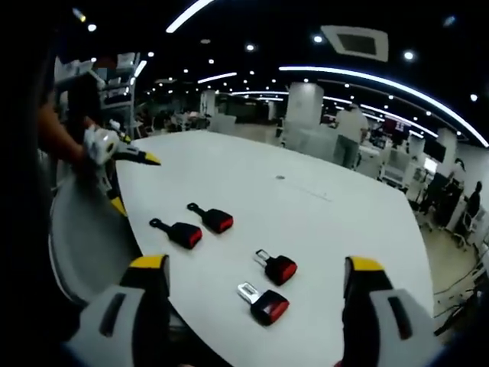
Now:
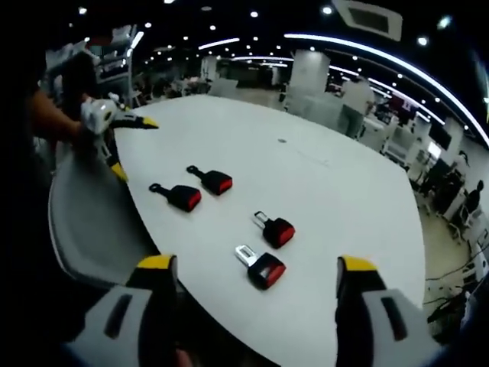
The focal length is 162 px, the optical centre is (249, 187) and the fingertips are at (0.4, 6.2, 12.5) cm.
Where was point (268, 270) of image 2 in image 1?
[271, 306]
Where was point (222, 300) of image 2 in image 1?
[225, 336]
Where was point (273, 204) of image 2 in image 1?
[274, 241]
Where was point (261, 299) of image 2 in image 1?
[265, 334]
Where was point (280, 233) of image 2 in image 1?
[282, 270]
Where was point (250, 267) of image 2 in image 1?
[252, 304]
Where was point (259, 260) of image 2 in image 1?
[262, 297]
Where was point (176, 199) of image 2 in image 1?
[177, 236]
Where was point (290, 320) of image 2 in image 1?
[295, 353]
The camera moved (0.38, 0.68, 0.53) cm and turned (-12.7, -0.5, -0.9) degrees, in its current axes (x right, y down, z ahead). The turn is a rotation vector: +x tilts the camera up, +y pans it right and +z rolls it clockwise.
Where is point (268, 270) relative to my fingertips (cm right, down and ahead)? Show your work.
Match in image 1: (271, 306)
Lens distortion: too large to triangulate
Estimated depth ≈ 22.4 cm
Right of the camera ≈ 2.8 cm
Down from the camera ≈ 12.8 cm
From the fingertips = (right, down, depth) - fingertips = (2.8, 12.8, 22.4) - (0.4, 6.2, 12.5) = (2.4, 6.6, 9.9) cm
Between the fingers? no
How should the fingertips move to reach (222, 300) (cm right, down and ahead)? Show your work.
Match in image 1: (225, 336)
Lens distortion: too large to triangulate
Estimated depth ≈ 19.9 cm
Right of the camera ≈ -4.1 cm
Down from the camera ≈ 17.2 cm
From the fingertips = (right, down, depth) - fingertips = (-4.1, 17.2, 19.9) - (0.4, 6.2, 12.5) = (-4.5, 11.0, 7.4) cm
Between the fingers? no
